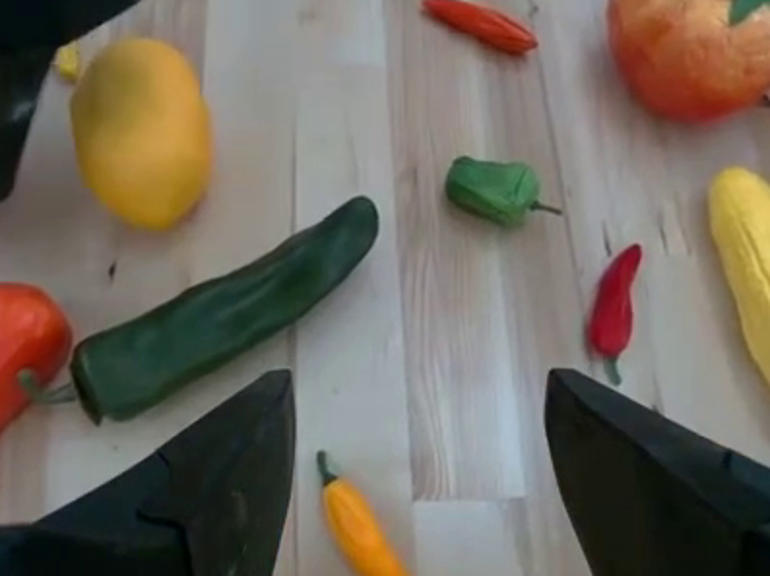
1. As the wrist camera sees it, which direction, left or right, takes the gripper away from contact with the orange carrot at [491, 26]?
Left
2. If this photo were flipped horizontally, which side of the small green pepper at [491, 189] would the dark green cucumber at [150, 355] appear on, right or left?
Right
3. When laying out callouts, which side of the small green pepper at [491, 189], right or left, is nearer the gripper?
Left
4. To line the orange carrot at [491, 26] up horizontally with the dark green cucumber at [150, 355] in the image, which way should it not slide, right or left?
Right
